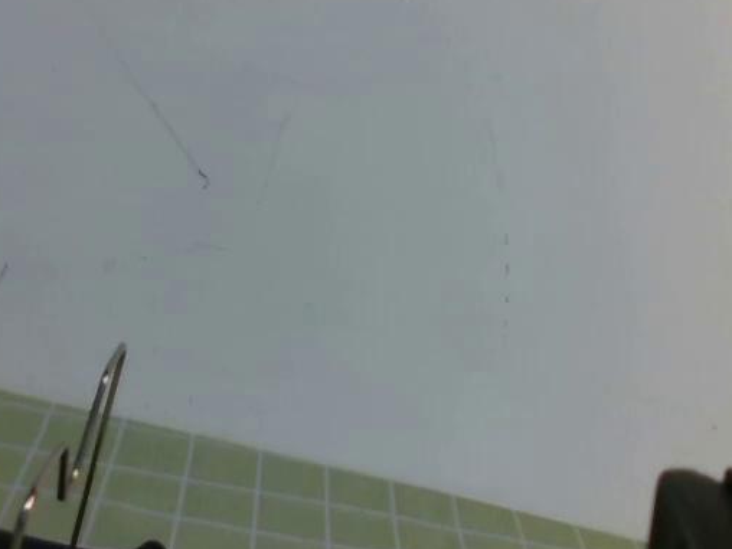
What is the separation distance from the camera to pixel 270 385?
0.61 m

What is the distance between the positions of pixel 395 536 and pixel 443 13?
0.34m

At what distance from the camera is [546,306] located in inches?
23.39

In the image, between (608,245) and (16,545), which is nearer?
(16,545)

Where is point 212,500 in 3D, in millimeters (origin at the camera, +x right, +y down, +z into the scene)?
(-97, 144, 553)

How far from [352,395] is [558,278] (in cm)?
16.5

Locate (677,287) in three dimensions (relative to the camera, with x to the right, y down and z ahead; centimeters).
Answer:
(21.0, 0.9, 59.2)

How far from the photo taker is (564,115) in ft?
1.77

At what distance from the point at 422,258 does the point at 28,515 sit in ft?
0.93

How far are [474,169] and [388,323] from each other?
0.12 metres

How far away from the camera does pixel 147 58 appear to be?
0.53m

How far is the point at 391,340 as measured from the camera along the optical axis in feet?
1.98

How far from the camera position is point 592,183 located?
0.56m

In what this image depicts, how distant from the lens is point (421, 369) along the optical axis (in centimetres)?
61.2

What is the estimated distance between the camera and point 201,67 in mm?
528

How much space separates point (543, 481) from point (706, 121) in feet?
0.93

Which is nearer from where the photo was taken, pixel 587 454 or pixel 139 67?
pixel 139 67

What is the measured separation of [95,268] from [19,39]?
5.87 inches

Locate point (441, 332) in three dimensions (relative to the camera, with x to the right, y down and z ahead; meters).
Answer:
(0.052, 0.040, 0.601)

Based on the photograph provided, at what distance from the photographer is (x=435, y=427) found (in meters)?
0.63
